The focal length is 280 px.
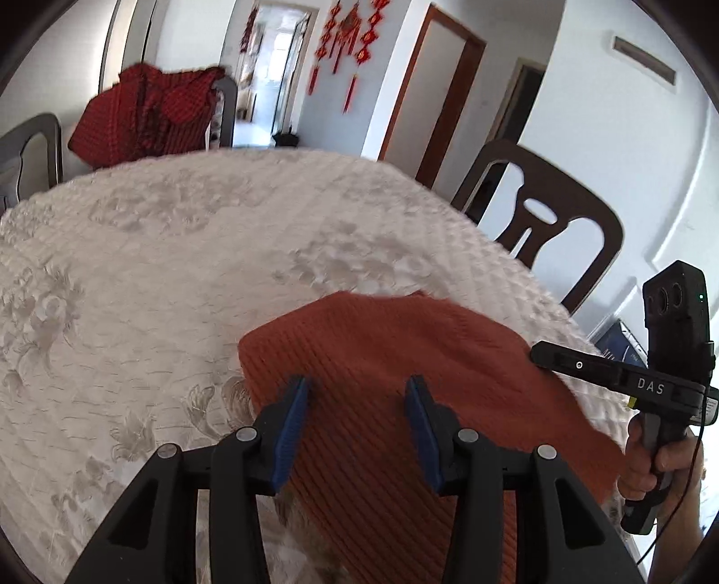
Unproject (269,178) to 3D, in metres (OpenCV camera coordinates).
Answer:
(-0.120, -0.186, 0.346)

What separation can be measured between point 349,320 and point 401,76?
2386 mm

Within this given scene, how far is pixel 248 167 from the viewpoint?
1.184 ft

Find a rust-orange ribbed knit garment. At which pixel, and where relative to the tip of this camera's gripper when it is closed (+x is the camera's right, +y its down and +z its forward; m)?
(382, 342), offset (0.015, -0.018, 0.018)

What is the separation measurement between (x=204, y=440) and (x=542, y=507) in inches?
5.58

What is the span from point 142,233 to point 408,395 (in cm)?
27.2

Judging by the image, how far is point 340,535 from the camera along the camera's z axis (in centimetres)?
7.9

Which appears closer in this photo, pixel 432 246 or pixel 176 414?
pixel 176 414

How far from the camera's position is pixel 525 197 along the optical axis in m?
0.487

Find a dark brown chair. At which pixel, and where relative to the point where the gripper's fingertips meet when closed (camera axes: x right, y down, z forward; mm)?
[539, 216], offset (432, -255, 386)

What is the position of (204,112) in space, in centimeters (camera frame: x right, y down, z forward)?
(-36.6, -48.0, 47.3)

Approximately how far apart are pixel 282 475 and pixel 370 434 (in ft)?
0.160

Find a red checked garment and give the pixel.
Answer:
[148, 117]

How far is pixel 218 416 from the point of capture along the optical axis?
125 millimetres

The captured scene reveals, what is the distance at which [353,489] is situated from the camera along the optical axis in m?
0.092

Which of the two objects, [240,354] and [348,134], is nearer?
[240,354]

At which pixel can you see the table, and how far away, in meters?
(157, 270), 0.181 meters

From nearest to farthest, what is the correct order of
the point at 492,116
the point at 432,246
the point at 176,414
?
the point at 176,414 → the point at 432,246 → the point at 492,116

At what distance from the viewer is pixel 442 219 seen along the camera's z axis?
15.03 inches

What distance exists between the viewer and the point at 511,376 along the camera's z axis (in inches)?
5.68

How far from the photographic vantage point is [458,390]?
5.36 inches
